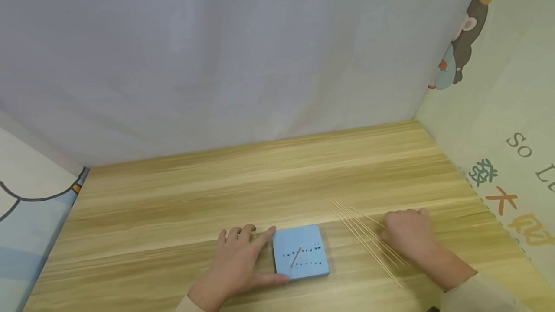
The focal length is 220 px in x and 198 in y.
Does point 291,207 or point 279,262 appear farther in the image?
point 291,207

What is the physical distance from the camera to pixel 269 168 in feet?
2.015

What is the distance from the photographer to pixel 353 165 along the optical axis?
0.583m

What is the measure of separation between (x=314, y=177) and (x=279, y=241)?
0.663ft

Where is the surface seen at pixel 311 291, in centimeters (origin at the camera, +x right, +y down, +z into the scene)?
(5.8, 28.5, 42.2)

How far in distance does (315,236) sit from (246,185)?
0.760 ft

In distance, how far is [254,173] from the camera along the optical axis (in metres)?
0.606

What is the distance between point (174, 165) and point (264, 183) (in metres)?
0.276

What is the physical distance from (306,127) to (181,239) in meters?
0.454

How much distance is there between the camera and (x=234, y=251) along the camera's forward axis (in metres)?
0.382

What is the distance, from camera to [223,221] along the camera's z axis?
53.1cm

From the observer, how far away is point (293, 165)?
60.8cm

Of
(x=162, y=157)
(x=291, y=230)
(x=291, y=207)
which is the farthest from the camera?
(x=162, y=157)

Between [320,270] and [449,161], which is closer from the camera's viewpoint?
[320,270]

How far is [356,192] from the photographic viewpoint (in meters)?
0.535

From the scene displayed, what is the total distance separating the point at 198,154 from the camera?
0.653 meters

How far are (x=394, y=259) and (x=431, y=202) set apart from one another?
6.74 inches

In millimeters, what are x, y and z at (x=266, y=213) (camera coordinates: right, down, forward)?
(-35, 152, 534)

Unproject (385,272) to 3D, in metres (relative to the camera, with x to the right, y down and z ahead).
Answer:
(0.203, 0.249, 0.431)

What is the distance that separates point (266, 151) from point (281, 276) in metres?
0.362

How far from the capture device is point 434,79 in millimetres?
582

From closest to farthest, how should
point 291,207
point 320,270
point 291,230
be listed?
point 320,270
point 291,230
point 291,207

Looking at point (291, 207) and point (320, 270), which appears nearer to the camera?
point (320, 270)
